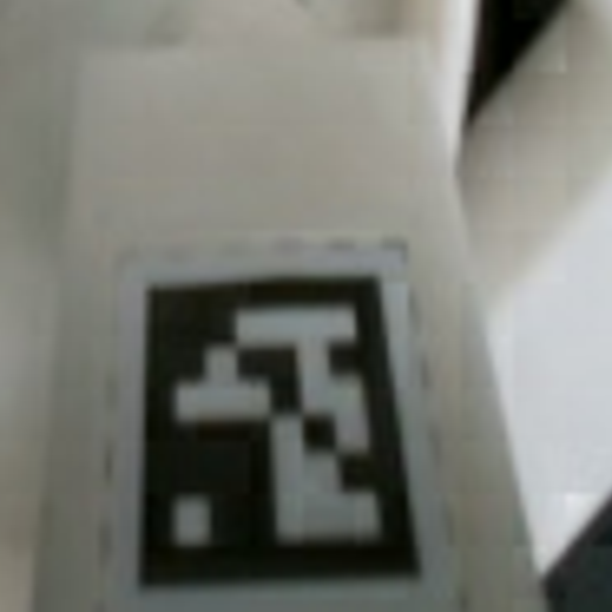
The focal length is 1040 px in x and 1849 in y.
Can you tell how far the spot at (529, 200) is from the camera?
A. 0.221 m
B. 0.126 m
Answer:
B. 0.126 m
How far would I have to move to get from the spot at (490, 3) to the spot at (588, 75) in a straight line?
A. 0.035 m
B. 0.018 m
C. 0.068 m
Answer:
B. 0.018 m
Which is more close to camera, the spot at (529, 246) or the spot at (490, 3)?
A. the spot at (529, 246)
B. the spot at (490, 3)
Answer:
A. the spot at (529, 246)
